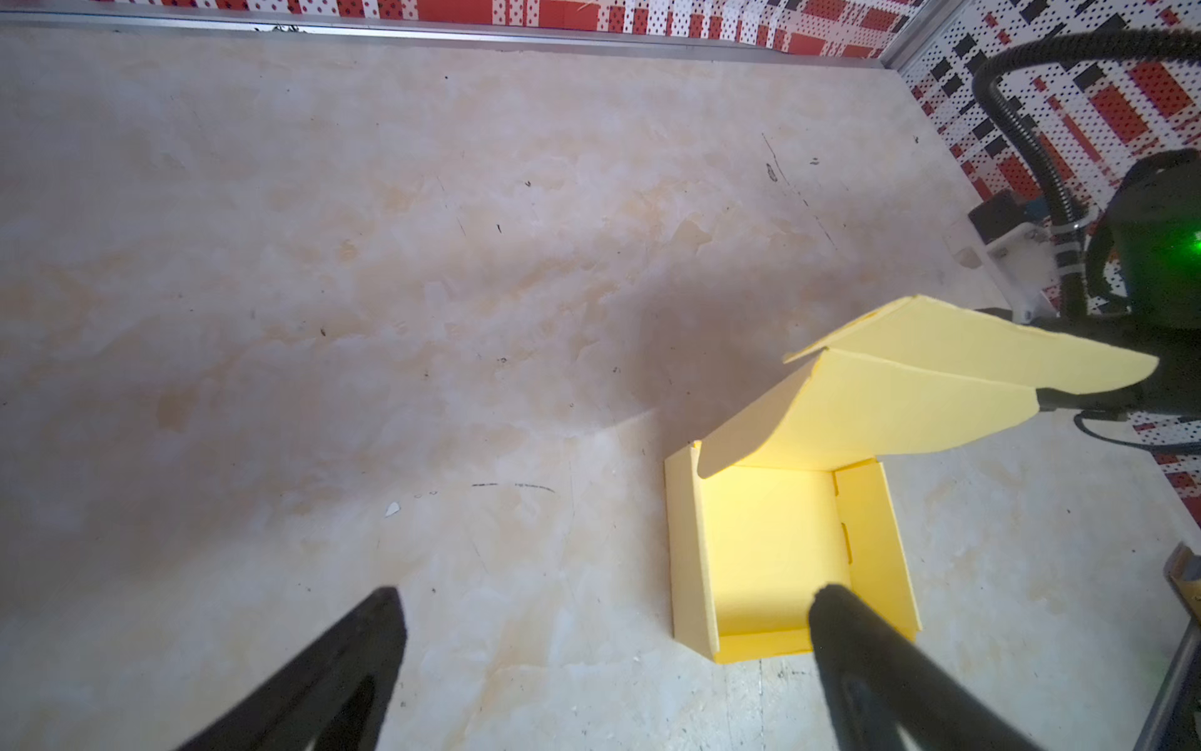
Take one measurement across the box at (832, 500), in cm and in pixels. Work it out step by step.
True size ≈ 19.7 cm
Endpoints: (698, 651), (996, 318)
Size in the image = √((996 - 698)² + (651 - 318)²) = 447 px
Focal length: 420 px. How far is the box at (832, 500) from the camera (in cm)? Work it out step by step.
Distance = focal length × true size / size in the image = 420 × 19.7 / 447 = 18.5 cm
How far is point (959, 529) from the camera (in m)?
0.361
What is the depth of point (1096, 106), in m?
0.525
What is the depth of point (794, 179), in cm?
45.0
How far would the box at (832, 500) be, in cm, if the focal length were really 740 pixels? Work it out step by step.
Distance = focal length × true size / size in the image = 740 × 19.7 / 447 = 32.6 cm
